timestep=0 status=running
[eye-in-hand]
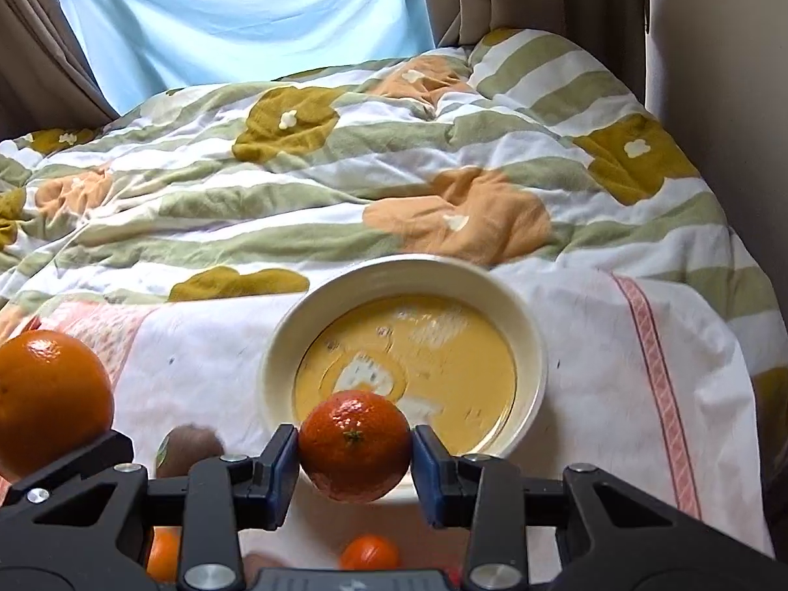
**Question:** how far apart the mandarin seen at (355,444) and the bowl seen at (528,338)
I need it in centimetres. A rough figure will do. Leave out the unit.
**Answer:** 22

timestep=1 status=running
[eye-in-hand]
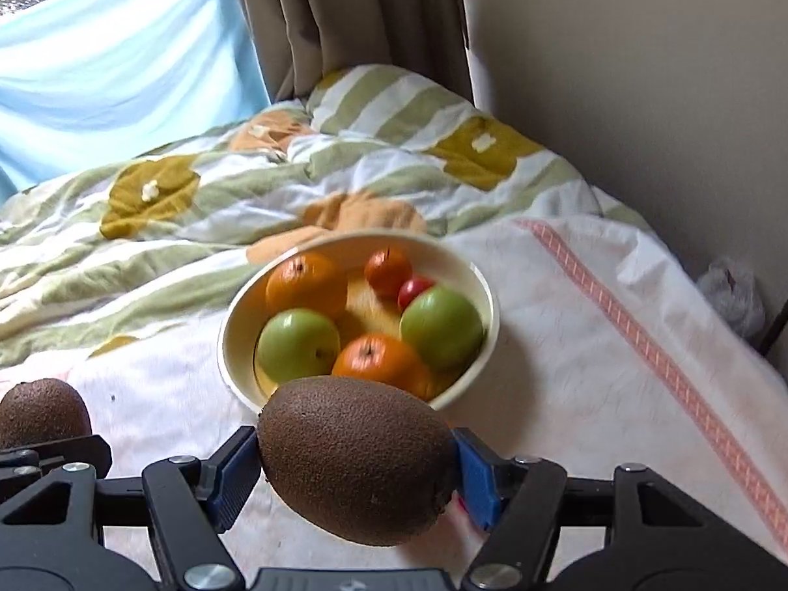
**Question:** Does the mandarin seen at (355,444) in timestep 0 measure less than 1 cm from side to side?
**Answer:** No.

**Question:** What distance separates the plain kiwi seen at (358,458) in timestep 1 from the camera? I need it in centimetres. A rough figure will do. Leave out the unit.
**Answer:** 11

